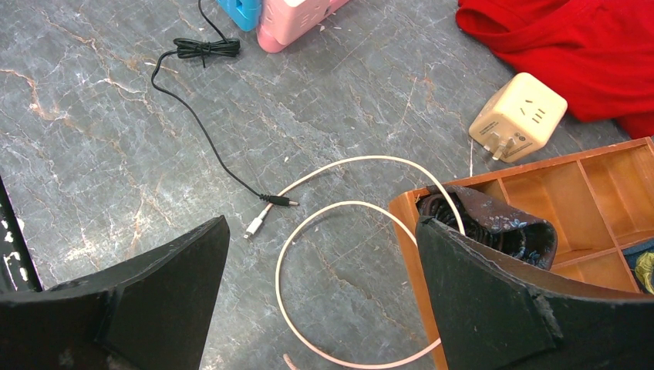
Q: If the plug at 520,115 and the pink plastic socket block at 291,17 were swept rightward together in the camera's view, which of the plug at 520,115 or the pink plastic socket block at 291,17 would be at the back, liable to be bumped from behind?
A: the pink plastic socket block
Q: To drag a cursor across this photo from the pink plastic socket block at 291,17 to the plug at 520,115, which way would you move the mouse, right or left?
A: right
